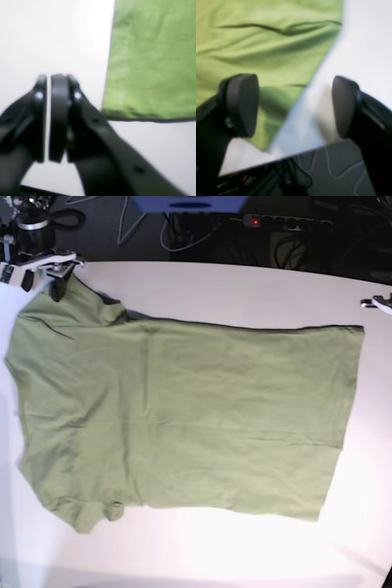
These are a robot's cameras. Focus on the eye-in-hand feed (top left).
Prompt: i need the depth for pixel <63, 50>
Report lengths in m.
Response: approx. 0.244 m

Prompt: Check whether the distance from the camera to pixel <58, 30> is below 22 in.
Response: yes

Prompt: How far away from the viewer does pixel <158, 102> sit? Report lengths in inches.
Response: approx. 8.8 in

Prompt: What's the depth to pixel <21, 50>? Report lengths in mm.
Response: approx. 248 mm

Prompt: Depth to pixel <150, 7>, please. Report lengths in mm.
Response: approx. 247 mm

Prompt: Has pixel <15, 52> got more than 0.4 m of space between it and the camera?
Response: no

